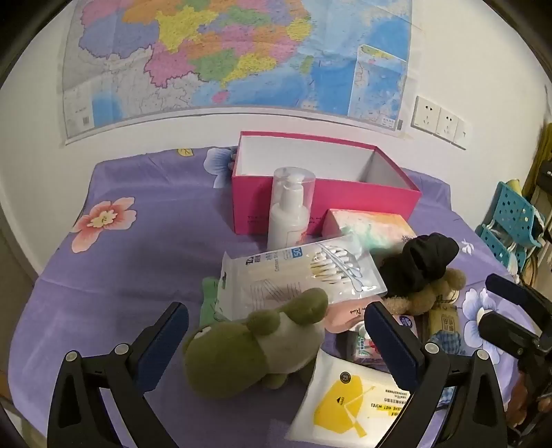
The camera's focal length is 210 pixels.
### From where this photo was taken, how far away is the purple flowered bedsheet seen at [145, 241], in cm? Reply in plain English.
Somewhere near 27.1 cm.

### I want to know how far the tissue box seen at [372, 224] is from the camera. In cm, please. Reply in plain English.
Roughly 25.1 cm.

### So how far is the tissue box seen at [372, 224] from the empty pink box seen at [325, 192], in cm? Reply in plain English.
It comes to 7.4 cm.

### How much is the distance from the purple flowered bedsheet seen at [145, 241] to the cotton swab pack seen at [304, 275], in cm? Reply in plain English.
Approximately 23.4 cm.

### How far is point [382, 274] located from the white pump bottle seen at [290, 210], in cm? Reply in plain English.
About 12.4 cm.

### Quick one: depth of the white pump bottle seen at [290, 210], in cm? Reply in plain English.
Somewhere near 21.7 cm.

